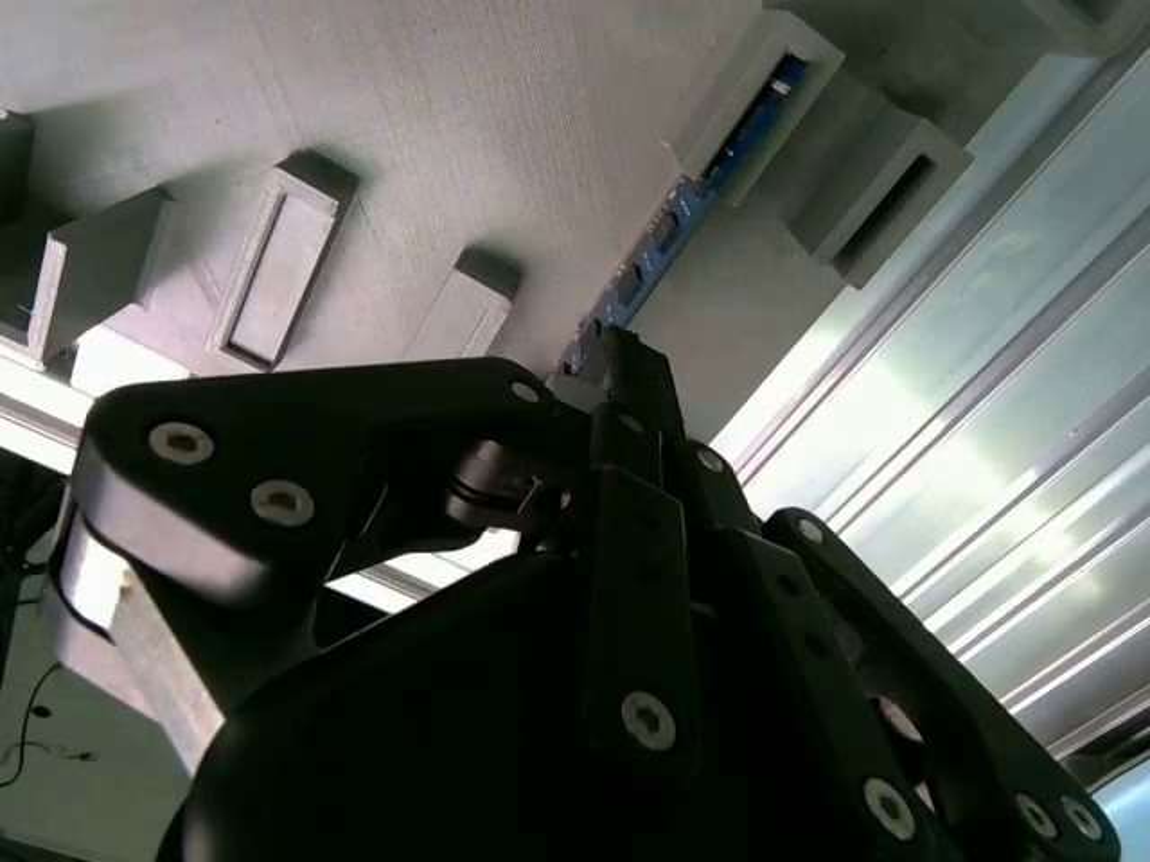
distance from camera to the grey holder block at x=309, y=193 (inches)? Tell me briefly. In this image, the depth of the grey holder block at x=309, y=193 is roughly 6.6 inches.
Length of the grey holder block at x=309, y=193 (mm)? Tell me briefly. Judging from the image, the grey holder block at x=309, y=193 is about 58 millimeters long.
